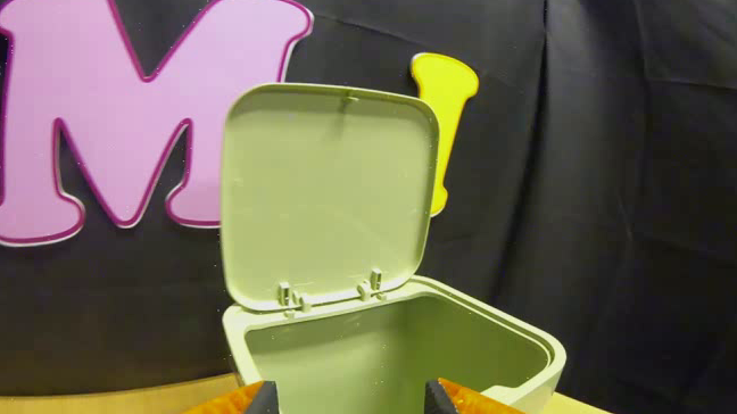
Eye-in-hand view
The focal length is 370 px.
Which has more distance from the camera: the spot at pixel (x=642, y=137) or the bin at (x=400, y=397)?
The spot at pixel (x=642, y=137)
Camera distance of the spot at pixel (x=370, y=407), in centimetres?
About 35 centimetres
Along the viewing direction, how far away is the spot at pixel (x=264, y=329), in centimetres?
About 26 centimetres
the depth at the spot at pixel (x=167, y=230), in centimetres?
About 34 centimetres
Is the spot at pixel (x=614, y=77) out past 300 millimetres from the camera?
Yes
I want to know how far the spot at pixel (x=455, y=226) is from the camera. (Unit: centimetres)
About 61 centimetres
